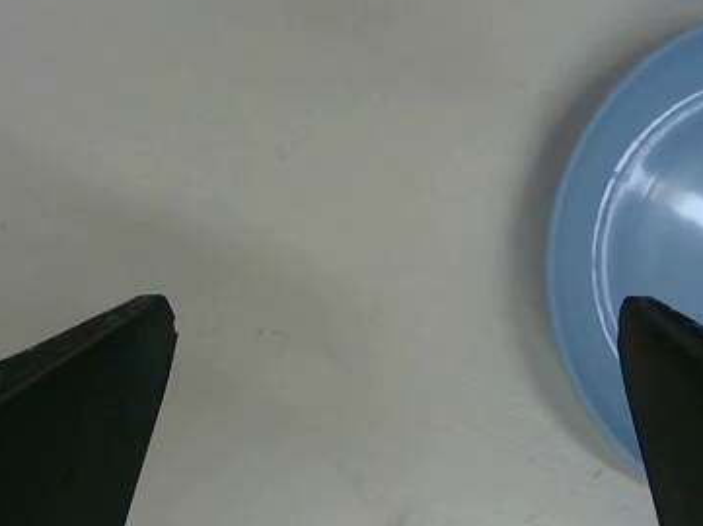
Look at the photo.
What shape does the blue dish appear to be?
Round

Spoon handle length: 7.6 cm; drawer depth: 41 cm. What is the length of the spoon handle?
The spoon handle is 7.6 cm long.

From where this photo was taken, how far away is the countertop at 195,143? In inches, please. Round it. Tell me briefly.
Close to 12 inches.

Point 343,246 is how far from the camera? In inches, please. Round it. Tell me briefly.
The camera is 12 inches from point 343,246.

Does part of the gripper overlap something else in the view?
Yes, the right finger covers part of the dish.

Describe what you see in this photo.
A pale, mostly bare surface fills most of the view, with a few small dark specks on it. A shiny blue dish is partly visible at the right edge. Two dark gripper fingers reach in from the lower left and lower right.

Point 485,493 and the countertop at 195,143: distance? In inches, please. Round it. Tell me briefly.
About 7 inches, straight-line.

